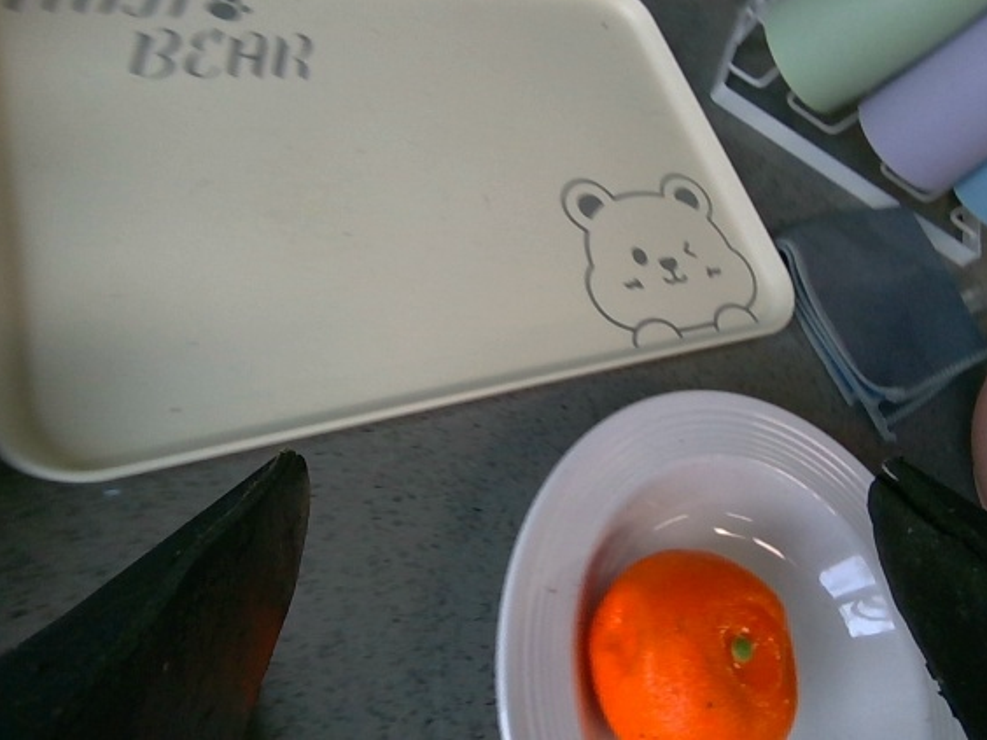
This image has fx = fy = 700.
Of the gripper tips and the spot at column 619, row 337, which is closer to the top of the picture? The spot at column 619, row 337.
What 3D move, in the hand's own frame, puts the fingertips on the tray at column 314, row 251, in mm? 99 mm to the left, 54 mm down and 206 mm forward.
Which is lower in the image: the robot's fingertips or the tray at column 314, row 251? The robot's fingertips.
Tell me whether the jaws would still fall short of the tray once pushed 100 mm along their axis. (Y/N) Y.
